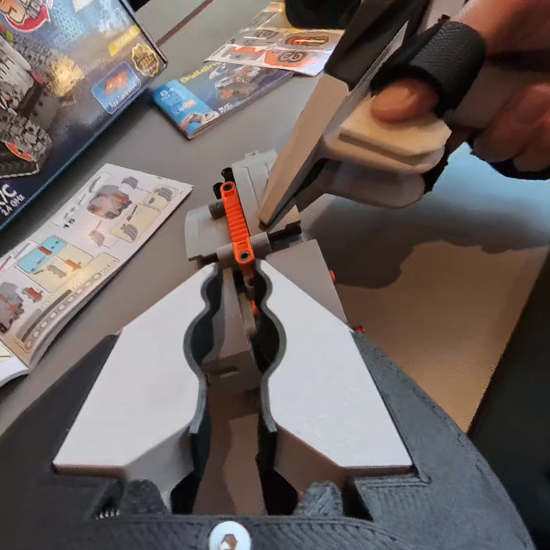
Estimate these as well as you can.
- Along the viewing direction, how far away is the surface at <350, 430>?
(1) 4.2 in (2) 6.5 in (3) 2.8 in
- (3)
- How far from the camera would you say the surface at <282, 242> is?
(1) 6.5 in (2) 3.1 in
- (1)
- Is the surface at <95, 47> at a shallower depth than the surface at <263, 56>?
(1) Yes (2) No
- (1)
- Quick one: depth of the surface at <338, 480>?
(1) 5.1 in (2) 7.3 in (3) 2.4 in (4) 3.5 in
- (3)
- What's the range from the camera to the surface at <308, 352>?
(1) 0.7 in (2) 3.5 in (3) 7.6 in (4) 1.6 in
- (2)
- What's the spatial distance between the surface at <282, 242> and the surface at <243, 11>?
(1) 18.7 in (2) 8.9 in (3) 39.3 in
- (1)
